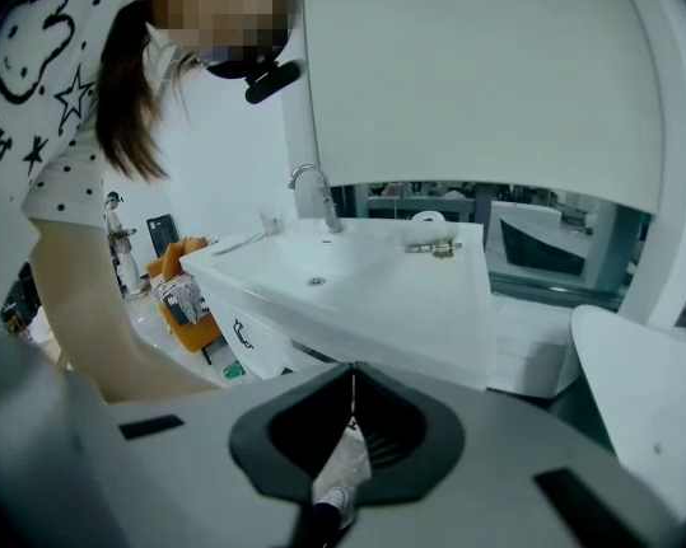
The z-distance from the camera to the point at [447, 120] is 50.3cm.
A string stretched from the point at [447, 120] to the point at [262, 242] would measure 88.4cm.
From where the picture was taken, the point at [326, 317] is about 27.2cm away.
Checking the point at [301, 327] against the point at [262, 242], the farther from the camera turns out to be the point at [262, 242].
The point at [456, 299] appears at a camera distance of 28.0cm.
The straight-line distance between the point at [326, 317] and the point at [513, 333] is 77.2cm.
